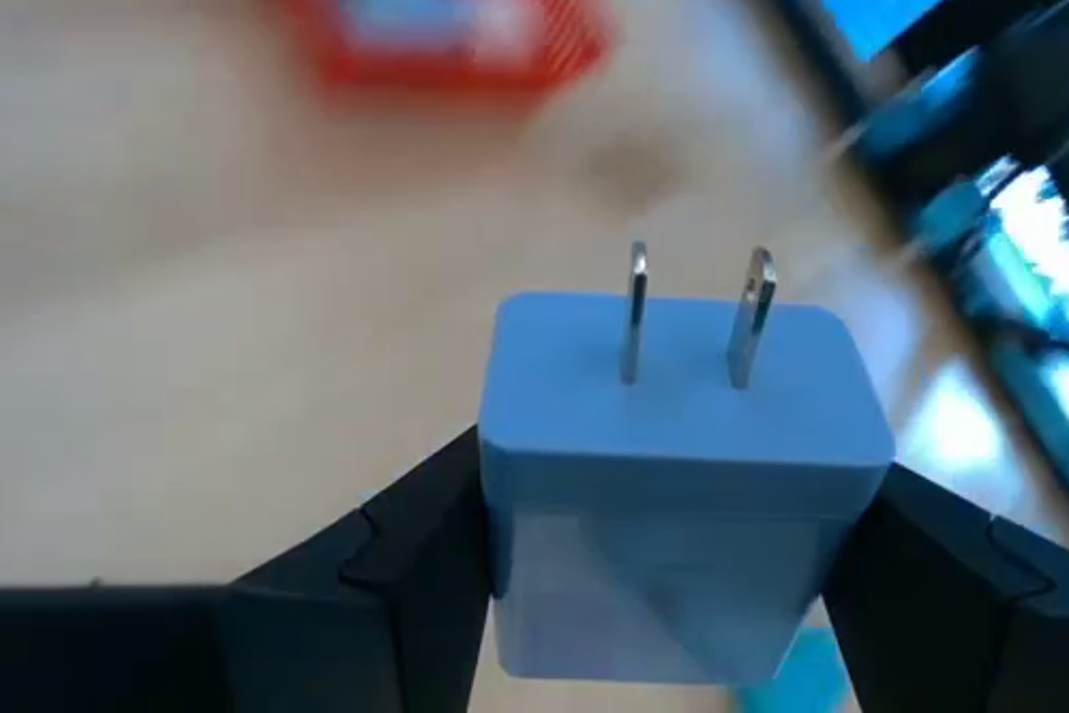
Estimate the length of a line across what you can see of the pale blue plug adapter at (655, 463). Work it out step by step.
True size ≈ 4.4 cm
Opposite edges: (481, 455), (883, 475)
Size in the image = √((883 - 481)² + (475 - 455)²) = 402 px
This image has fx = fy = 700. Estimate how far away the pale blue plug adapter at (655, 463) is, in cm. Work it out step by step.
Distance = focal length × true size / size in the image = 700 × 4.4 / 402 = 7.7 cm
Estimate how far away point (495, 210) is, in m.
0.345
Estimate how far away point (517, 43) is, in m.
0.357
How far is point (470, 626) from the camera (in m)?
0.084
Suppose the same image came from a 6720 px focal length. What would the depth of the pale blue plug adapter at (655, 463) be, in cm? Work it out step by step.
Distance = focal length × true size / size in the image = 6720 × 4.4 / 402 = 73.6 cm
